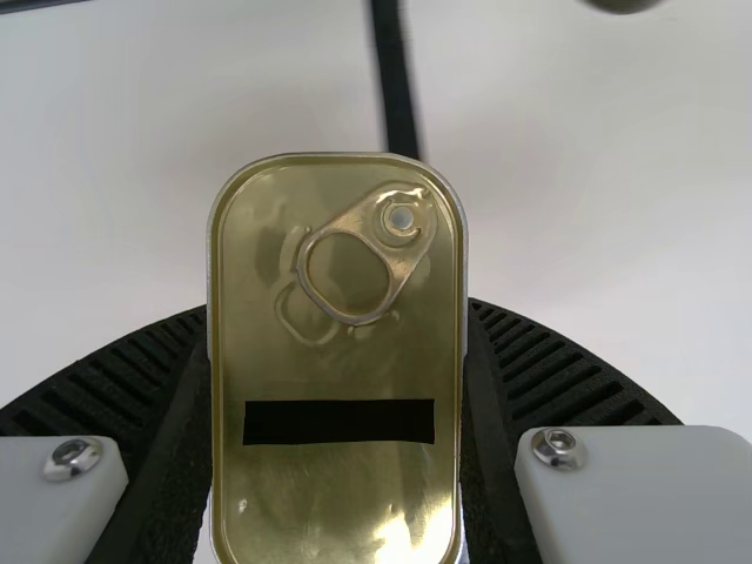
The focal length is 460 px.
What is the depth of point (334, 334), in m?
0.10
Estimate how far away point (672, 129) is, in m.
0.23
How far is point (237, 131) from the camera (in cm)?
24.4
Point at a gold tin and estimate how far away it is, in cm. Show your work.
Pixel: (264, 354)
Opposite edges: (209, 358), (462, 358)
Span in the image = 462 - 209 = 253 px
Actual span ≈ 5.2 cm
Distance = focal length × actual span / span in the image = 460 × 5.2 / 253 = 9.5 cm
